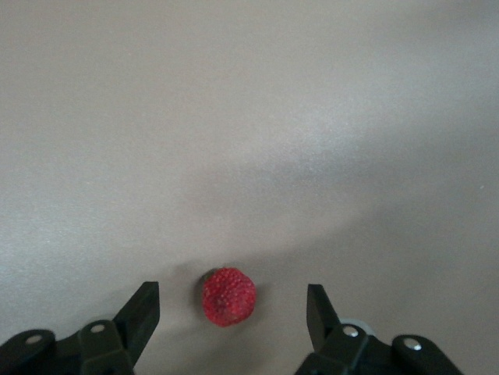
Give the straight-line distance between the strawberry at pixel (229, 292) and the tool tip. ~8 mm
